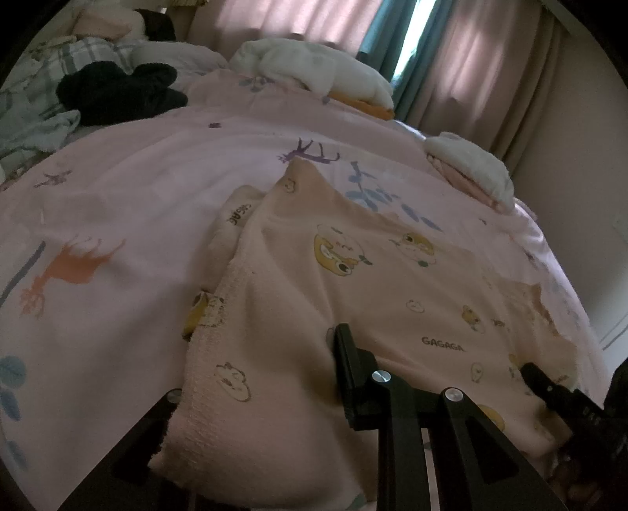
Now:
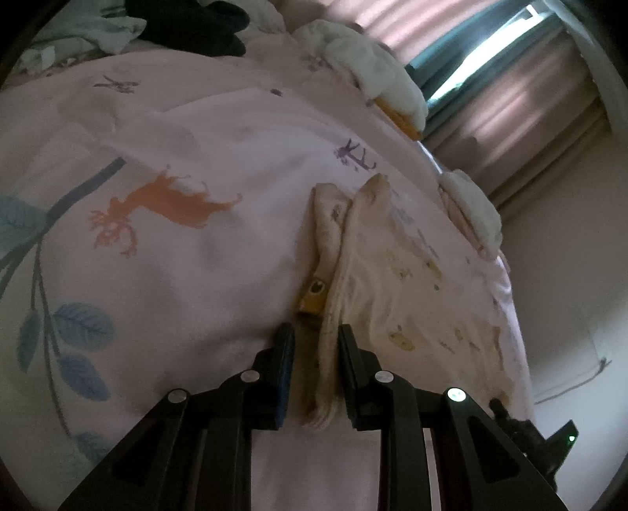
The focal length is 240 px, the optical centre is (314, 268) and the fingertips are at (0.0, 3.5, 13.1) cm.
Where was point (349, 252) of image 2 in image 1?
[245, 249]
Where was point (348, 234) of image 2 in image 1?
[246, 230]
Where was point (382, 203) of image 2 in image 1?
[312, 188]
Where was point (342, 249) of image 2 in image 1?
[236, 248]
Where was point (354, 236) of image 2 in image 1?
[257, 231]
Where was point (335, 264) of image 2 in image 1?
[224, 267]
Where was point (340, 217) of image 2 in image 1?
[243, 217]
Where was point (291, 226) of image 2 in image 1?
[188, 248]
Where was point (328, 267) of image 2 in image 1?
[215, 273]
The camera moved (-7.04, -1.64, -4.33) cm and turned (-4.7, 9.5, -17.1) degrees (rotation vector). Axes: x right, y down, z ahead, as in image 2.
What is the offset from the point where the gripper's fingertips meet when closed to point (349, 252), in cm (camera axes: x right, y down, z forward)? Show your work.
Same point in image 1: (245, 249)
Lens distortion: small
Corrected for the turn = (245, 249) rotated by (4.7, -9.5, 17.1) degrees = (211, 200)
Disparity in x = 211 - 349 = -138 px
Pixels from centre = 211 - 314 = -103 px
Depth = (focal length × move right - pixels from centre × move ahead) / disparity = (240 × (-7.04) - (-103) × (-4.33)) / (-138) = (-1689.6 - 445.99) / (-138) = -2135.59 / (-138) = 15.5 cm
Right of the camera = (x - centre x) × depth / focal length = (349 - 314) × 15.5 / 240 = 2.3 cm
Down from the camera = (y - centre y) × depth / focal length = (252 - 268) × 15.5 / 240 = -1.0 cm
Offset = (right, down, depth) - fingertips = (2.3, -1.0, 15.5) - (0.0, 3.5, 13.1) = (2.3, -4.5, 2.4) cm
Between the fingers? no
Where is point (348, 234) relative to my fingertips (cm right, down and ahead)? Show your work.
Same point in image 1: (246, 230)
Lens distortion: small
Corrected for the turn = (246, 230) rotated by (4.7, -9.5, 17.1) degrees = (218, 181)
Disparity in x = 218 - 348 = -130 px
Pixels from centre = 218 - 314 = -96 px
Depth = (focal length × move right - pixels from centre × move ahead) / disparity = (240 × (-7.04) - (-96) × (-4.33)) / (-130) = (-1689.6 - 415.68) / (-130) = -2105.28 / (-130) = 16.2 cm
Right of the camera = (x - centre x) × depth / focal length = (348 - 314) × 16.2 / 240 = 2.3 cm
Down from the camera = (y - centre y) × depth / focal length = (234 - 268) × 16.2 / 240 = -2.3 cm
Offset = (right, down, depth) - fingertips = (2.3, -2.3, 16.2) - (0.0, 3.5, 13.1) = (2.3, -5.8, 3.1) cm
Between the fingers? no
